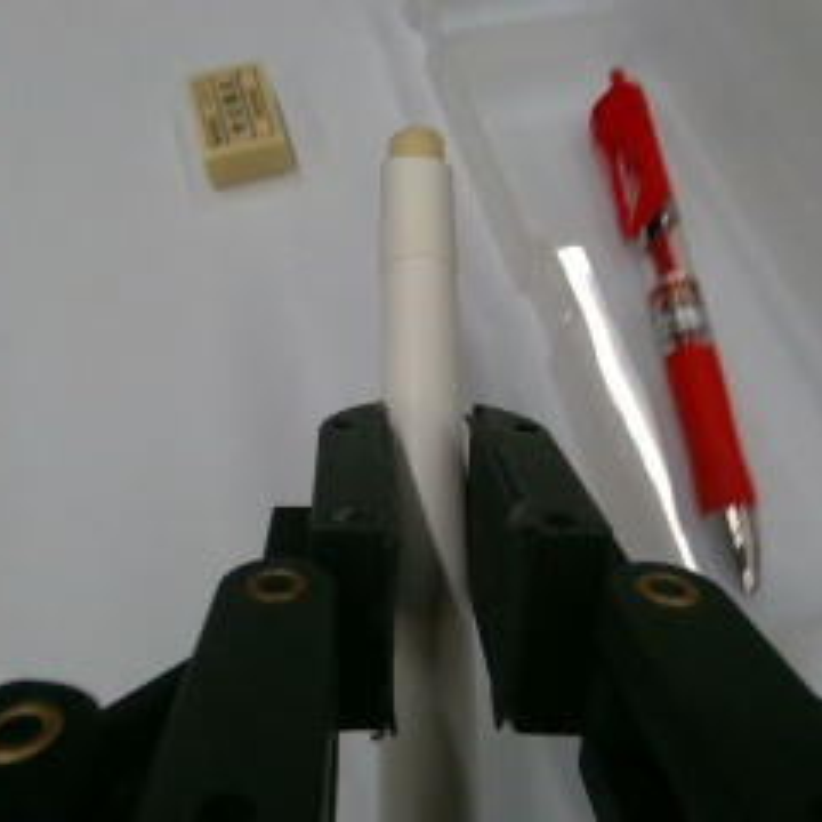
(1) Could you check if the red pen at 669,316 is to the left or right of the small tan eraser in this image?
Solution: right
(2) Moving the small tan eraser so it sits at the white pen at 416,289: farther from the camera, or closer to the camera?
Solution: closer
(3) Is the white pen at 416,289 on the right-hand or left-hand side of the small tan eraser in this picture?
Solution: right
(4) Compared with 50 millimeters, is the small tan eraser wider? Write 1 for yes and 0 for no.
Solution: 0
